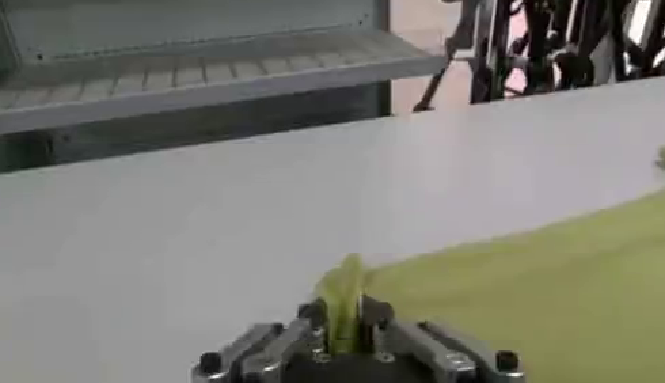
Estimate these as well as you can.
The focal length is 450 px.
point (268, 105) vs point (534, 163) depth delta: 0.84 meters
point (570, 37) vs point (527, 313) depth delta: 0.99 meters
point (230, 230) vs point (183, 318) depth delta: 0.07 meters
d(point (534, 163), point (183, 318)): 0.28 meters
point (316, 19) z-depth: 1.17 meters
